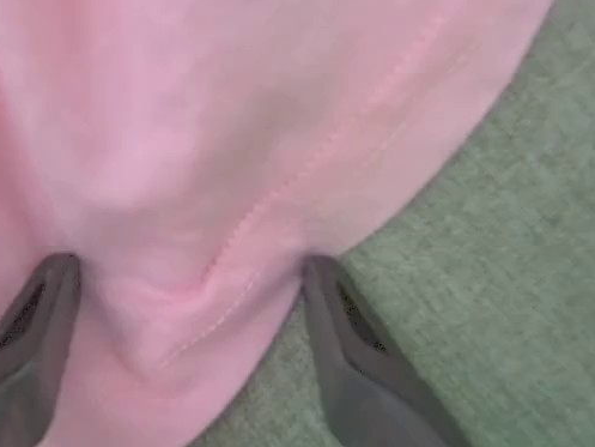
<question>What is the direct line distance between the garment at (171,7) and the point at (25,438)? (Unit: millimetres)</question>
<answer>~65 mm</answer>
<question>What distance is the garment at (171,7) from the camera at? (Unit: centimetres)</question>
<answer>I'd estimate 8.4 cm.</answer>
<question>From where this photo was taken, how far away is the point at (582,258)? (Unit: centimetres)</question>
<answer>It's 10.0 cm away.</answer>
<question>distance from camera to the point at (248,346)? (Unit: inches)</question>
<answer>Roughly 3.8 in.</answer>
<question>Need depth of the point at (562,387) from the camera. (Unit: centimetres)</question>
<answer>Estimated at 10.2 cm.</answer>
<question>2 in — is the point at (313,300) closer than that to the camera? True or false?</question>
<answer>false</answer>
